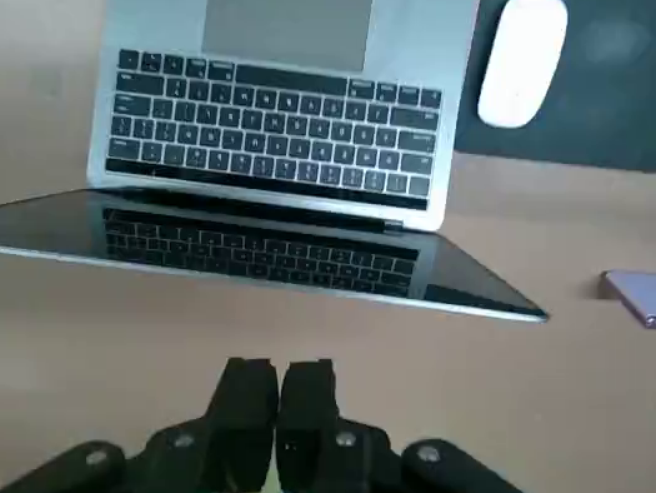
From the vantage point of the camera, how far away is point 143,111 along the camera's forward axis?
0.395m

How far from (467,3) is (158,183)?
299 mm

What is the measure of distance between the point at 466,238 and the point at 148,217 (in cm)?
33.4

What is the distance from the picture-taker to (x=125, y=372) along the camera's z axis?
602mm

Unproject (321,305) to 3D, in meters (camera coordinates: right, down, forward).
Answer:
(-0.008, 0.068, 0.556)

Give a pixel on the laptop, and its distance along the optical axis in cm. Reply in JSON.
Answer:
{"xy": [281, 118], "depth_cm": 40.1}

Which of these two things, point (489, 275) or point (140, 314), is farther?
point (140, 314)

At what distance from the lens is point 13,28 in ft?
1.455

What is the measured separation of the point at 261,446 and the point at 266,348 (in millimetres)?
478

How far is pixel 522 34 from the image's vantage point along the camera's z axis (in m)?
0.412

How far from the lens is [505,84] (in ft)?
1.411

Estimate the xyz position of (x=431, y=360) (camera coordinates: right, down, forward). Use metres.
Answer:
(0.122, 0.135, 0.581)

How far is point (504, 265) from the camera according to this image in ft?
1.731

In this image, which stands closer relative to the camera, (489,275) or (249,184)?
(489,275)

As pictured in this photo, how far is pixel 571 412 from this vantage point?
60.5cm

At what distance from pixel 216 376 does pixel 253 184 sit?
299mm

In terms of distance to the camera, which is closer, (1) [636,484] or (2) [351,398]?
(2) [351,398]

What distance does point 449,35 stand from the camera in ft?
1.310

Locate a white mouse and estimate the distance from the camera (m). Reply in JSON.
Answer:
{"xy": [521, 41], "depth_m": 0.414}
